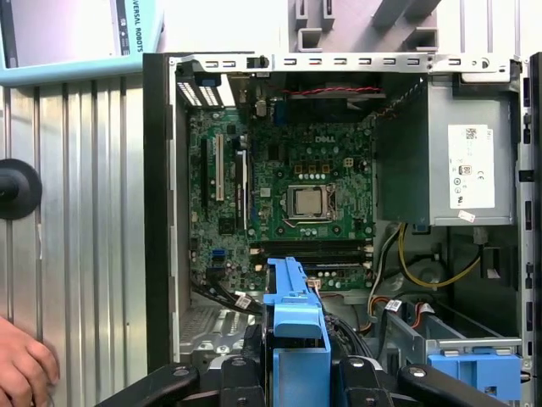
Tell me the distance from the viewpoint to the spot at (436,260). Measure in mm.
Depth: 457mm.
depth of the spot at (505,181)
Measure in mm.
About 309mm.
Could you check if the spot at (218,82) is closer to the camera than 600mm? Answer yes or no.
yes
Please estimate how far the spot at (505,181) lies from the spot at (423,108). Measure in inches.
They're about 4.0in apart.
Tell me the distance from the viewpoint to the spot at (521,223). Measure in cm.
About 30.0cm from the camera.
